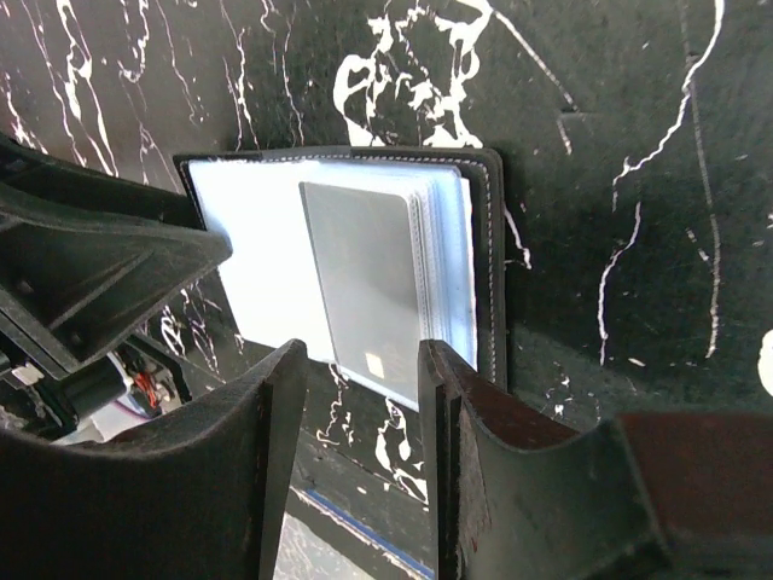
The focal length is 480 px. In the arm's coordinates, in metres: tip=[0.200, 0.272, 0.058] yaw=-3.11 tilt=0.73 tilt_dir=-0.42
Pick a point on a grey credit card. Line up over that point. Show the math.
Grey credit card: at (362, 284)
Where the gripper would land: (415, 305)
Gap right in the picture ~ -0.024 m
Gap up in the picture ~ 0.000 m
Picture right, in the arm's axes = (cos(yaw), sin(yaw)) = (cos(-3.11), sin(-3.11)) = (-1.000, -0.032)
Picture up, in the arm's axes = (-sin(yaw), cos(yaw)) = (0.032, -1.000)
Move = gap right * picture right + gap up * picture up = -0.024 * (-1.000, -0.032) + 0.000 * (0.032, -1.000) = (0.024, 0.001) m
Goal = tip + move = (0.200, 0.272) + (0.024, 0.001) = (0.224, 0.273) m
Distance to move = sqrt(0.024**2 + 0.001**2) = 0.024 m
Lined up to begin with (within 0.02 m)? 0.024 >= 0.02, so no
